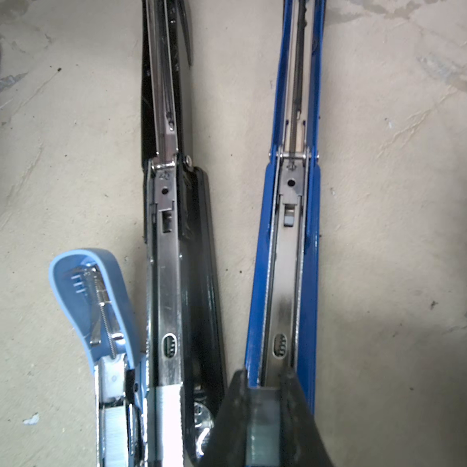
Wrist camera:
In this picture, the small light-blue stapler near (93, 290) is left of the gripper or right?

That's left.

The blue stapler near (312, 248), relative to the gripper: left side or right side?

It's right for the blue stapler near (312, 248).

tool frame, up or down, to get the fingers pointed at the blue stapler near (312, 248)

To aim directly at the blue stapler near (312, 248), the end effector must shift, in its own frame, up.

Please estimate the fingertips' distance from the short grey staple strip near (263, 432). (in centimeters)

The short grey staple strip near (263, 432) is 1.5 centimeters away.

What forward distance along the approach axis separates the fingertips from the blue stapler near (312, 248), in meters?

That'd be 0.053 meters.

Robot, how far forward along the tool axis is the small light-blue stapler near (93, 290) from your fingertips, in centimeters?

It's 4.8 centimeters.

